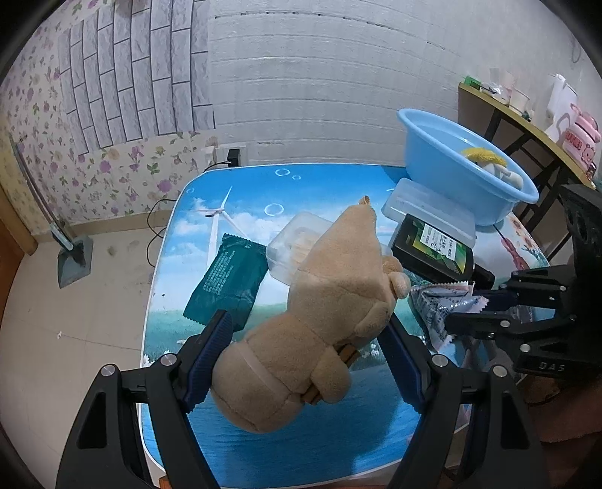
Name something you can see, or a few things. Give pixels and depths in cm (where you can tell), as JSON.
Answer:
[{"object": "black flat bottle", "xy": [432, 248], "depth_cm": 19.3}, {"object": "green packet", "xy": [225, 278], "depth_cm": 17.7}, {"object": "blue basin", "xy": [451, 165], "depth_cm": 20.4}, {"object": "table", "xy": [263, 187], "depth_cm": 27.3}, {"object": "dustpan", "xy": [71, 260]}, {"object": "wooden shelf", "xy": [527, 124]}]

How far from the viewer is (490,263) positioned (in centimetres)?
21.8

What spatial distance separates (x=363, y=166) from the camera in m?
0.327

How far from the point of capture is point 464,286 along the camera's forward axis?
149 millimetres

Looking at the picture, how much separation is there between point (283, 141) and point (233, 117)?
0.196 m

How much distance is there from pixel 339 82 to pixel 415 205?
1.971 ft

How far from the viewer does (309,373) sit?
7.5cm

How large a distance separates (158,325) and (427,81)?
955 millimetres

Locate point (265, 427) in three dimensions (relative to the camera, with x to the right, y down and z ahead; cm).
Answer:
(-1.4, 6.8, 7.0)

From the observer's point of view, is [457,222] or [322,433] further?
[457,222]

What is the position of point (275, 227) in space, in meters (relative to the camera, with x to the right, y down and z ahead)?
(-0.026, -0.026, 0.230)

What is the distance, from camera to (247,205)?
25.0 centimetres

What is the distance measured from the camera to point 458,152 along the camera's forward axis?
1.091ft

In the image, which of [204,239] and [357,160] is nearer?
[204,239]

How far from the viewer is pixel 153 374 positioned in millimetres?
59

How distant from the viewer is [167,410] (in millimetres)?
47

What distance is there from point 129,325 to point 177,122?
2.426ft
